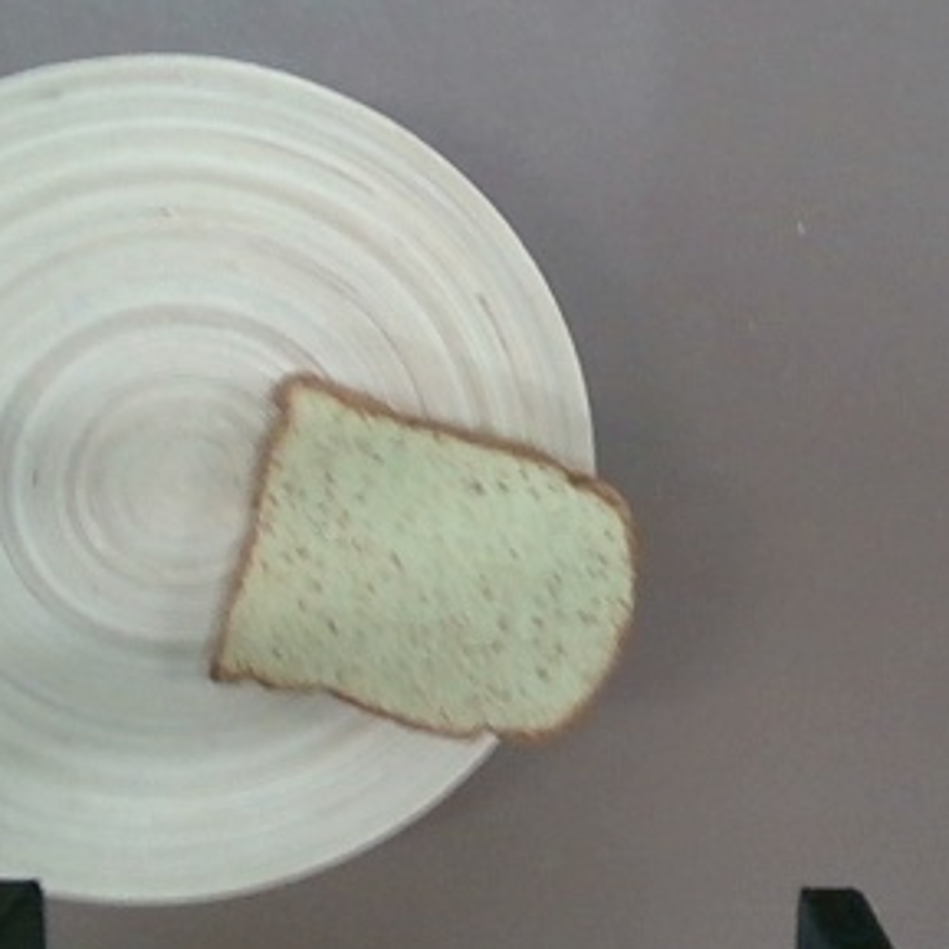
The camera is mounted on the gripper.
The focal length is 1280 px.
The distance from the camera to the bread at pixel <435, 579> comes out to 0.460m.
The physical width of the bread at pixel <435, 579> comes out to 0.140m.
